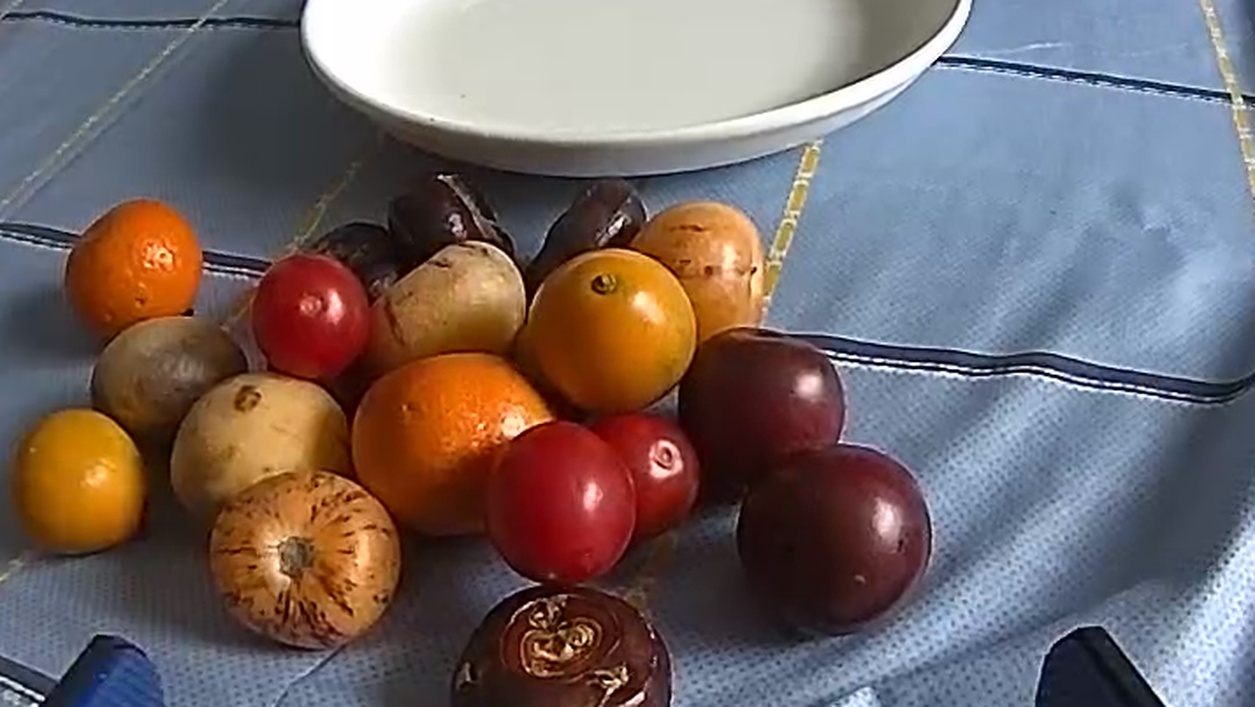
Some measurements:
- To help a person at the camera spot the dark brown fruit at pixel (x=839, y=523), should I tell them it's right or left of the wrinkled dark-brown fruit at pixel (x=565, y=674)?
- right
- Picture a shutter sliding up over the image from the bottom. Which gets covered first: the wrinkled dark-brown fruit at pixel (x=565, y=674) or the dark brown fruit at pixel (x=839, y=523)?
- the wrinkled dark-brown fruit
- If this image were projected onto a thin screen and watched from behind the screen, would the dark brown fruit at pixel (x=839, y=523) appear to the right or left of the wrinkled dark-brown fruit at pixel (x=565, y=674)?
- left
